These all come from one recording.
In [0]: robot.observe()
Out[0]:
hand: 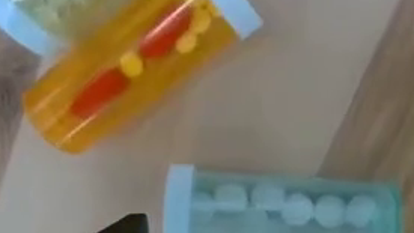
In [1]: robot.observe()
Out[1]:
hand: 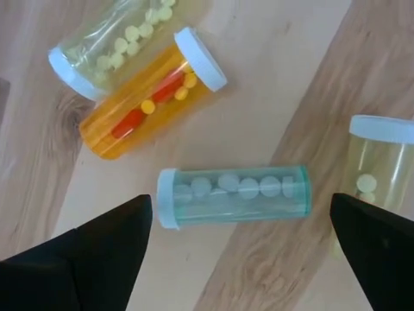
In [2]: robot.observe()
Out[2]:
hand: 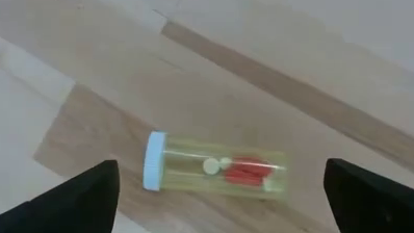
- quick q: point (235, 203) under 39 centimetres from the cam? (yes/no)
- yes
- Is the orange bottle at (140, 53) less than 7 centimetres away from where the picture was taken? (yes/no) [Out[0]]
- no
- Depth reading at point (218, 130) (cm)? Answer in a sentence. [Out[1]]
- Relative to the camera, point (218, 130) sits at a depth of 13.1 centimetres.
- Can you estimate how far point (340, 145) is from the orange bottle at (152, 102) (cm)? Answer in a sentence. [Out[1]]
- A straight line from the orange bottle at (152, 102) to point (340, 145) would be 8.6 centimetres long.
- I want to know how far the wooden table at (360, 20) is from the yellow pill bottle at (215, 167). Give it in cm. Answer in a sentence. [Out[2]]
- The wooden table at (360, 20) and the yellow pill bottle at (215, 167) are 10.5 centimetres apart.
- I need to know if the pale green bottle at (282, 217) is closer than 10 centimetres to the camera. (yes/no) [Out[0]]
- no
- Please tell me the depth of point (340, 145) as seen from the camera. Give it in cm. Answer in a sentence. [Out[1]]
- The camera sees point (340, 145) at a depth of 12.4 centimetres.
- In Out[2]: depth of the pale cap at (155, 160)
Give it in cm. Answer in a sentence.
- The camera sees the pale cap at (155, 160) at a depth of 15.0 centimetres.
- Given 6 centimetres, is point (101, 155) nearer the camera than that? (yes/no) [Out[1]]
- no
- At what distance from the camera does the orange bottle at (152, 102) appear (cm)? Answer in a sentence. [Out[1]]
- From the lens, the orange bottle at (152, 102) is about 12.2 centimetres away.
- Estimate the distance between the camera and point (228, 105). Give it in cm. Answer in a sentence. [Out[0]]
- The distance between the camera and point (228, 105) comes out to 14.3 centimetres.
